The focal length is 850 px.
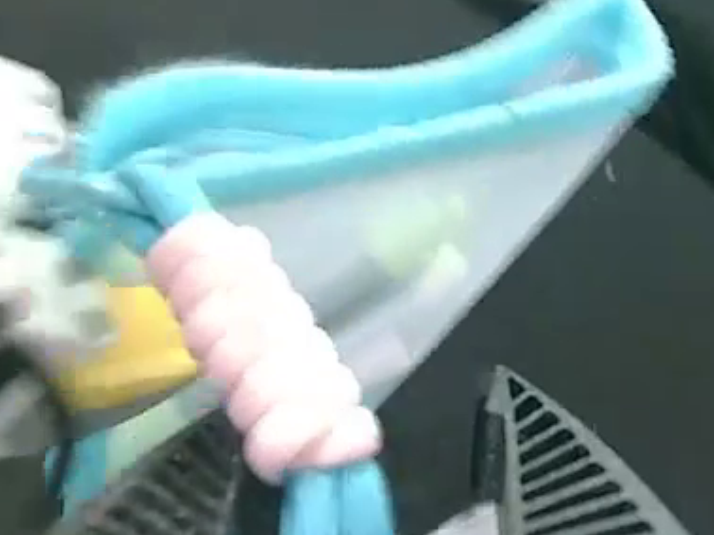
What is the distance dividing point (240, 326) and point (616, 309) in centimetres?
31.1

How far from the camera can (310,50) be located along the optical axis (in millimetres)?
465

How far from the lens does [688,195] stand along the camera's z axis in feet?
1.46

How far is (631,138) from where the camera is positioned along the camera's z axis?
0.47 m

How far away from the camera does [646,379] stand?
14.63 inches

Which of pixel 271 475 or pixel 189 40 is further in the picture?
pixel 189 40

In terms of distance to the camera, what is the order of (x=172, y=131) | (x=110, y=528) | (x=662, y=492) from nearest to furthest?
(x=110, y=528), (x=172, y=131), (x=662, y=492)

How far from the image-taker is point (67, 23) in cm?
44.5

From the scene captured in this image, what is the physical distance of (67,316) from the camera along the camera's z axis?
16.1 cm

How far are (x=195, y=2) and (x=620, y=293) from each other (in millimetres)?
276

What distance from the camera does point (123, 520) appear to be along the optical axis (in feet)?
0.32

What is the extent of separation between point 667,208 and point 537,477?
0.36 m

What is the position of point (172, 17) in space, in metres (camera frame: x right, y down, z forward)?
(-0.099, -0.134, 0.461)

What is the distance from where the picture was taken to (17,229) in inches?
6.34

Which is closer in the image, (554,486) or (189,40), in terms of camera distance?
(554,486)

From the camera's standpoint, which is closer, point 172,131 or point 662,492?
point 172,131

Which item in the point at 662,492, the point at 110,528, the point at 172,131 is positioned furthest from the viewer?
the point at 662,492

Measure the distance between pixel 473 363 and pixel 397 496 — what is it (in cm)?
7.0

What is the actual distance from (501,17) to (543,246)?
0.18 meters

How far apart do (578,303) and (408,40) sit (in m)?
0.19

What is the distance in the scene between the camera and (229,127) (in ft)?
0.52

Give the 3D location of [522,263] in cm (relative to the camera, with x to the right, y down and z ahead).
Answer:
(7.8, -0.2, 40.0)

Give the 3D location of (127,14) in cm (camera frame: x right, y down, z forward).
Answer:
(-12.1, -13.4, 45.6)
